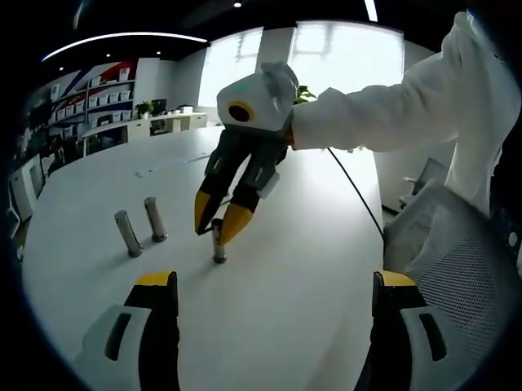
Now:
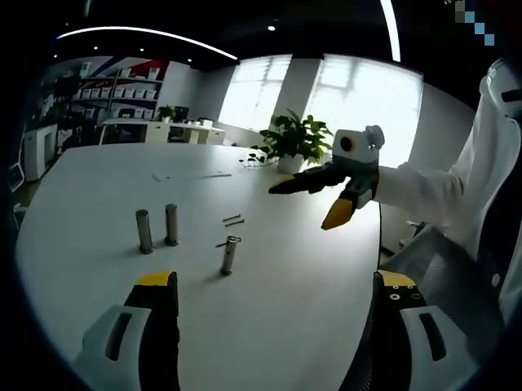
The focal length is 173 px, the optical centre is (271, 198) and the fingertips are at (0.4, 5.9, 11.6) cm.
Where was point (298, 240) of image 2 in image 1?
[293, 211]
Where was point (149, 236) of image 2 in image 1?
[134, 237]
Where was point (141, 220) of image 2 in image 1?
[121, 222]
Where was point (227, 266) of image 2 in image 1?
[220, 253]
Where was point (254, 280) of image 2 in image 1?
[251, 263]
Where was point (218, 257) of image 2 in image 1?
[209, 245]
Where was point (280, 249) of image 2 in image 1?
[275, 223]
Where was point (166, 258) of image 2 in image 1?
[157, 256]
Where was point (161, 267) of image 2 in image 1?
[155, 267]
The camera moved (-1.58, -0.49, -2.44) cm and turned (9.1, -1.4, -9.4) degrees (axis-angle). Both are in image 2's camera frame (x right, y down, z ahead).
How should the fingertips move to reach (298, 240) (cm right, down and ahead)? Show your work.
Same point in image 1: (293, 211)
Lens distortion: small
With the camera's turn undone = (293, 211) rotated by (-9.1, 1.4, 9.4) degrees = (293, 243)
Disparity in x = 293 − 298 = -5 px, too small to triangulate
Depth by eye ≈ 36.2 cm
Right of the camera ≈ 6.0 cm
Down from the camera ≈ 9.1 cm
From the fingertips = (right, down, depth) − fingertips = (6.0, 9.1, 36.2) − (0.4, 5.9, 11.6) = (5.6, 3.2, 24.6) cm
Between the fingers? no
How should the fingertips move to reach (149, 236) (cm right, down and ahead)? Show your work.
Same point in image 1: (134, 237)
Lens distortion: too large to triangulate
Depth by eye ≈ 19.6 cm
Right of the camera ≈ -17.3 cm
Down from the camera ≈ 5.4 cm
From the fingertips = (right, down, depth) − fingertips = (-17.3, 5.4, 19.6) − (0.4, 5.9, 11.6) = (-17.7, -0.5, 8.0) cm
Between the fingers? no
